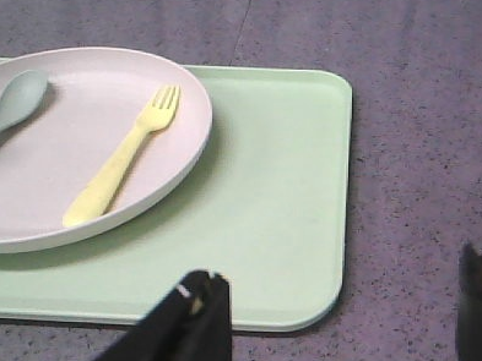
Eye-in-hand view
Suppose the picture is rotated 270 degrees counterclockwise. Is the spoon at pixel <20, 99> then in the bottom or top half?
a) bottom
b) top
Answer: b) top
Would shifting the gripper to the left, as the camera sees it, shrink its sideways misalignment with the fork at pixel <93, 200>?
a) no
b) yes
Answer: b) yes
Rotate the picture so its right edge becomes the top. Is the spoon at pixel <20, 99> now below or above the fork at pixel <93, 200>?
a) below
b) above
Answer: a) below
